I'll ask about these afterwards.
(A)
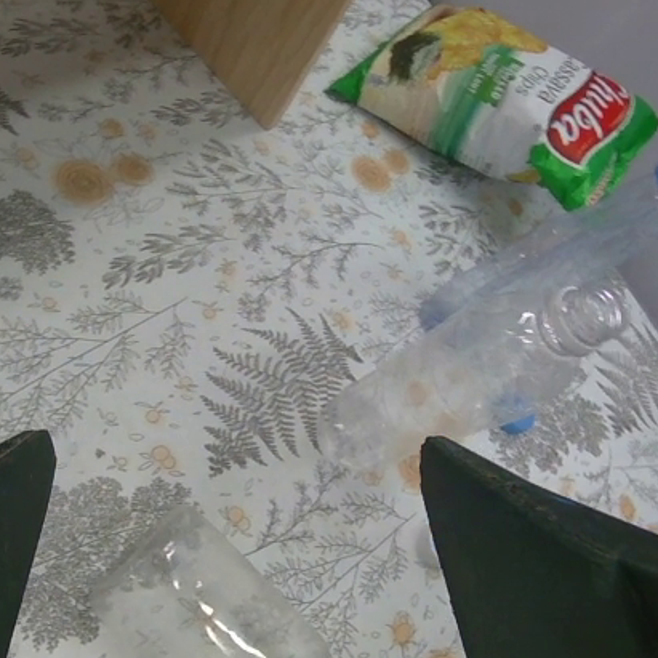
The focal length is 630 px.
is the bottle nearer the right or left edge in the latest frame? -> right
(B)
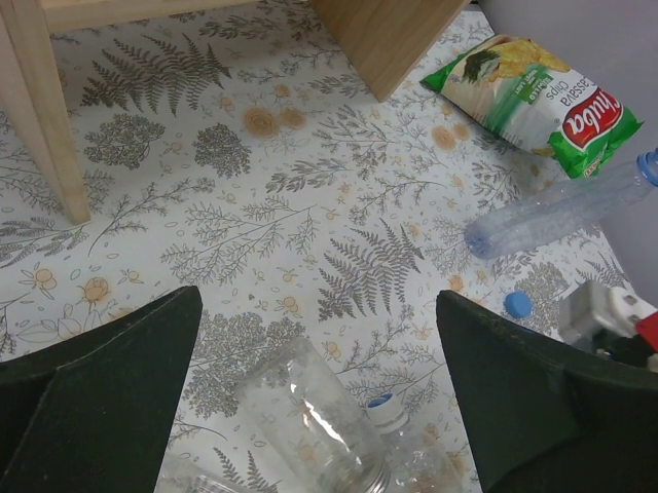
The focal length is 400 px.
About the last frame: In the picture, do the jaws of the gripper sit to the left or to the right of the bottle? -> left
